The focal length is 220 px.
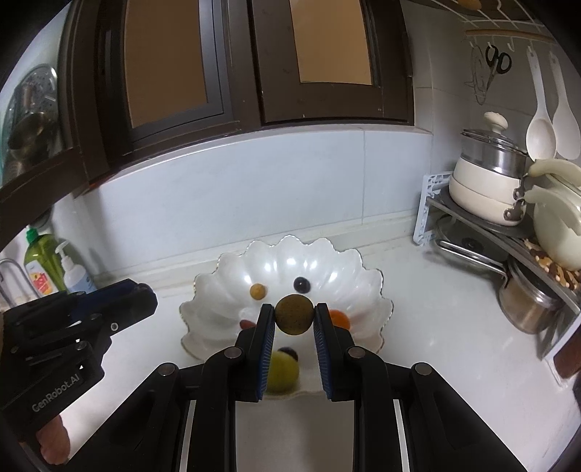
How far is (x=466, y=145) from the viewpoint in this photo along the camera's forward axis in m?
0.275

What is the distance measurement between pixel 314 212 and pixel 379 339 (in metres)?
0.272

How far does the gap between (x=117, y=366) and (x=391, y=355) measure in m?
0.439

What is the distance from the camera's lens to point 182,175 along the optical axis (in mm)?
328

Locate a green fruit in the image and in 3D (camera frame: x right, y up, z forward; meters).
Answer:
(282, 368), at (-0.012, -0.124, 0.211)

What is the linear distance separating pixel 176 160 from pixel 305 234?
27.9cm

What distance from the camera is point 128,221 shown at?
0.341 m

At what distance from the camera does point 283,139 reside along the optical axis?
33.8cm

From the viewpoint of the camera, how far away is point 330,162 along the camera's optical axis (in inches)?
14.84

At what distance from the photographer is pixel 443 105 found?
0.336 m

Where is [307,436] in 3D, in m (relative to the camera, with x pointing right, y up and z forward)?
(0.015, -0.209, 0.186)

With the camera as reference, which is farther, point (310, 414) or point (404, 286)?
point (404, 286)

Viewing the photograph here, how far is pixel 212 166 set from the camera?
33.5 cm

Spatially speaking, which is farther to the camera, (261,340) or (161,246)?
(161,246)

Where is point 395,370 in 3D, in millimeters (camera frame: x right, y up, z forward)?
(38, -45, 69)

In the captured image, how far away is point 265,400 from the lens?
0.751 ft

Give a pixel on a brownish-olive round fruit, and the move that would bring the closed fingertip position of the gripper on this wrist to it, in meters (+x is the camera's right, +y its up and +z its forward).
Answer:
(294, 315), offset (-0.001, 0.003, -0.017)

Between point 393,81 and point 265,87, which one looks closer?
point 265,87

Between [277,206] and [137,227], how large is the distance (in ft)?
0.906
